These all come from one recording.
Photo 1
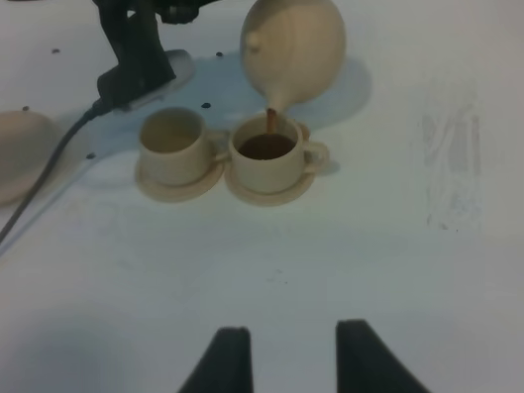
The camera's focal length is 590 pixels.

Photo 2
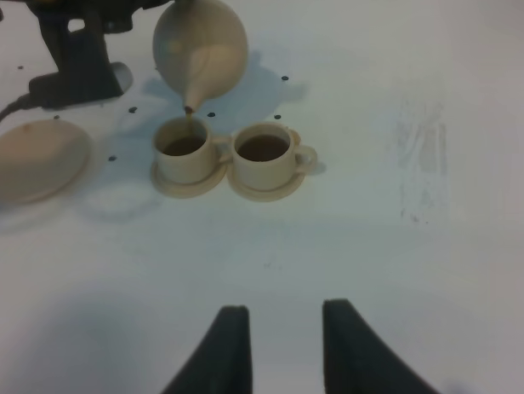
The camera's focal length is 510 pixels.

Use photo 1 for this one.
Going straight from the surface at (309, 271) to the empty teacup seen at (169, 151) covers 137 mm.
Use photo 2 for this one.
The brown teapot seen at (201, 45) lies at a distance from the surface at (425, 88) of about 223 mm.
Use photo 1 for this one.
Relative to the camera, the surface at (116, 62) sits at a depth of 548 mm.
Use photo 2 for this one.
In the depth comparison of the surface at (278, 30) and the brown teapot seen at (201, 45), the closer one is the brown teapot seen at (201, 45).
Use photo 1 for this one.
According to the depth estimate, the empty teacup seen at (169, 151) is 435 mm from the camera.
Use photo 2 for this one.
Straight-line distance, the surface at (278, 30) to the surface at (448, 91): 201 mm.
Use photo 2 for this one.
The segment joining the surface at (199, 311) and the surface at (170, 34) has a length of 206 mm.
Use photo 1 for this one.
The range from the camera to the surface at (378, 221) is 401 mm.
